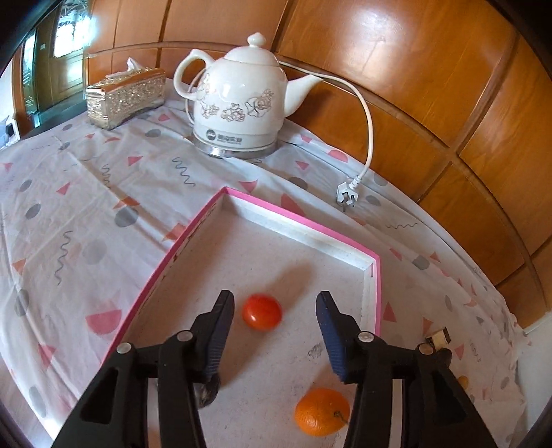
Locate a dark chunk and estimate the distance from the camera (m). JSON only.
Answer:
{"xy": [207, 393], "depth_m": 0.098}

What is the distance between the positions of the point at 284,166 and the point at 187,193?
157 millimetres

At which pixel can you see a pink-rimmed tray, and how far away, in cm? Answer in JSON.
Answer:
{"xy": [304, 221], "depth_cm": 21.4}

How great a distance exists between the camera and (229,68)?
0.209 meters

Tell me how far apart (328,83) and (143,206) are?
35.4cm

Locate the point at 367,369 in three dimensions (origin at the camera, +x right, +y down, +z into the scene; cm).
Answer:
(3.1, 4.3, 5.6)

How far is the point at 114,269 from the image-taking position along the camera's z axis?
0.155m

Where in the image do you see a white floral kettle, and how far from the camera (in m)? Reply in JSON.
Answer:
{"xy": [242, 100], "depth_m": 0.230}

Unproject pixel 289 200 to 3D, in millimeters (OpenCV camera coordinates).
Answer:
(19, -48, 253)

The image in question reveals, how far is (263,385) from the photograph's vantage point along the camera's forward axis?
0.134 metres

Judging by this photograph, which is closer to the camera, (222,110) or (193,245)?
(193,245)

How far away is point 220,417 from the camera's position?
10.9 cm

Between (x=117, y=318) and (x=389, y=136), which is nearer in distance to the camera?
(x=117, y=318)

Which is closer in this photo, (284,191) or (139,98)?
(284,191)

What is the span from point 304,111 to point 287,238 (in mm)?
276

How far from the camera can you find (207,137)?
0.918 feet

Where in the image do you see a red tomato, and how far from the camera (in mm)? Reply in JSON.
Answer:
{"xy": [261, 312], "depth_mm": 148}

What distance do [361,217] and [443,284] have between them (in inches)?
7.21

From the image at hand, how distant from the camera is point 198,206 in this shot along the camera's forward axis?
22.3cm

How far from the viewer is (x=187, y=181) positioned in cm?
24.4

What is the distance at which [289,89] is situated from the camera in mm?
250

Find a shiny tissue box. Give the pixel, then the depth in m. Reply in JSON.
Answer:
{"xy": [124, 97], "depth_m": 0.265}
